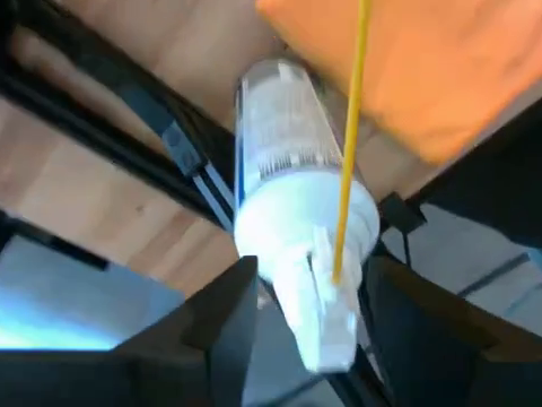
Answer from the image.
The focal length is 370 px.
What is the depth value of the white spray bottle located at (298, 215)? Answer in a sentence.
I'd say 152 mm.
What is the depth value of point (150, 232)? Answer in a sentence.
I'd say 380 mm.
What is the depth value of point (421, 37)? Answer in a sentence.
I'd say 259 mm.
What is the depth value of point (321, 67)? Answer in a sentence.
I'd say 268 mm.
What is the depth value of point (494, 28)? Answer in a sentence.
I'd say 257 mm.
What is the depth value of point (130, 259)? Answer in a sentence.
I'd say 404 mm.
Along the viewing direction, how far away is point (505, 48)? Tell me briefly.
Maybe 264 mm.
What distance separates point (353, 387) from the camera? Answer in a sentence.
I'd say 231 mm.
